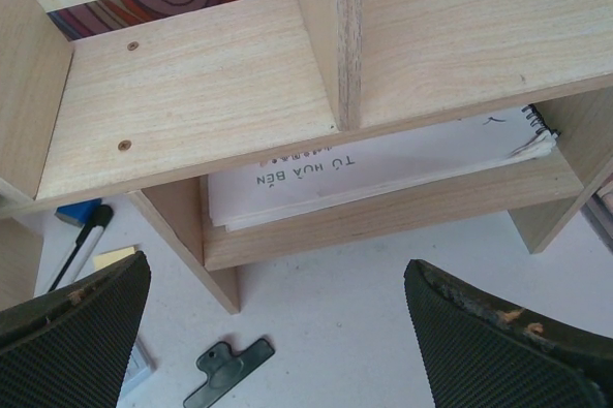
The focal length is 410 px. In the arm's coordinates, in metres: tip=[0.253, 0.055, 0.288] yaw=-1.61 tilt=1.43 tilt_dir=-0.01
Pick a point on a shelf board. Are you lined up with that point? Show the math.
Shelf board: at (541, 180)
Where the gripper would land if lowered straight down: (329, 391)
Offset right in the image ≈ 0.186 m
Offset up in the image ≈ 0.137 m
Image right, in the arm's axes = (cos(yaw), sin(yaw)) = (cos(-1.61), sin(-1.61)) = (-0.039, -0.999)
Image up, in the arm's axes = (-sin(yaw), cos(yaw)) = (0.999, -0.039)
Move = offset right × image right + offset up × image up = 0.186 × (-0.039, -0.999) + 0.137 × (0.999, -0.039) = (0.130, -0.191) m
Target = tip + move = (0.253, 0.055) + (0.130, -0.191) = (0.383, -0.136) m
Length of the move = √(0.130² + (-0.191)²) = 0.231 m
Lined up (within 0.02 m)? 0.231 ≥ 0.02, so no
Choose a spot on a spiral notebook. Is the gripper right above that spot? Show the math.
Spiral notebook: at (285, 187)
Where the gripper would land if lowered straight down: (329, 391)
Offset right in the image ≈ -0.021 m
Offset up in the image ≈ 0.140 m
Image right, in the arm's axes = (cos(yaw), sin(yaw)) = (cos(-1.61), sin(-1.61)) = (-0.039, -0.999)
Image up, in the arm's axes = (-sin(yaw), cos(yaw)) = (0.999, -0.039)
Move = offset right × image right + offset up × image up = -0.021 × (-0.039, -0.999) + 0.140 × (0.999, -0.039) = (0.141, 0.016) m
Target = tip + move = (0.253, 0.055) + (0.141, 0.016) = (0.394, 0.071) m
Length of the move = √(0.141² + 0.016²) = 0.142 m
Lined up (within 0.02 m)? 0.142 ≥ 0.02, so no
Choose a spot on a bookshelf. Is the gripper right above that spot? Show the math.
Bookshelf: at (432, 43)
Where the gripper would land if lowered straight down: (329, 391)
Offset right in the image ≈ 0.087 m
Offset up in the image ≈ 0.156 m
Image right, in the arm's axes = (cos(yaw), sin(yaw)) = (cos(-1.61), sin(-1.61)) = (-0.039, -0.999)
Image up, in the arm's axes = (-sin(yaw), cos(yaw)) = (0.999, -0.039)
Move = offset right × image right + offset up × image up = 0.087 × (-0.039, -0.999) + 0.156 × (0.999, -0.039) = (0.152, -0.093) m
Target = tip + move = (0.253, 0.055) + (0.152, -0.093) = (0.405, -0.038) m
Length of the move = √(0.152² + (-0.093)²) = 0.178 m
Lined up (within 0.02 m)? 0.178 ≥ 0.02, so no
